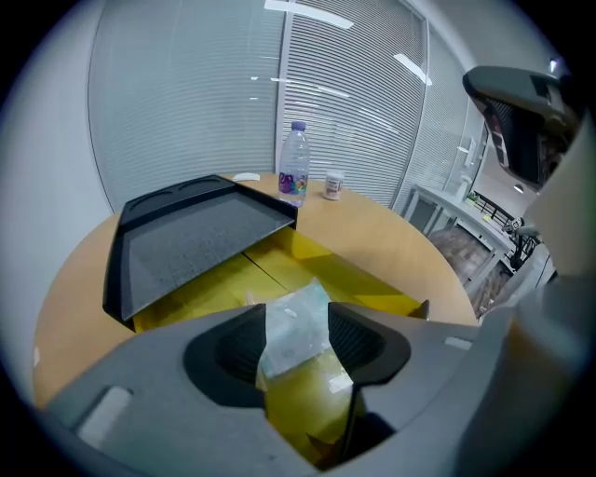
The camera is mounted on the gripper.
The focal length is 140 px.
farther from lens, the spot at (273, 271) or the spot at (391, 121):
the spot at (391, 121)
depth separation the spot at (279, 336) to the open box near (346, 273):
46 millimeters
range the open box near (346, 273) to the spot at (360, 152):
974 millimeters
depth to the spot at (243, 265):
179 millimeters
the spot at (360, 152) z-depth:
821 millimeters
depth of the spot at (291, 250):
205 millimeters
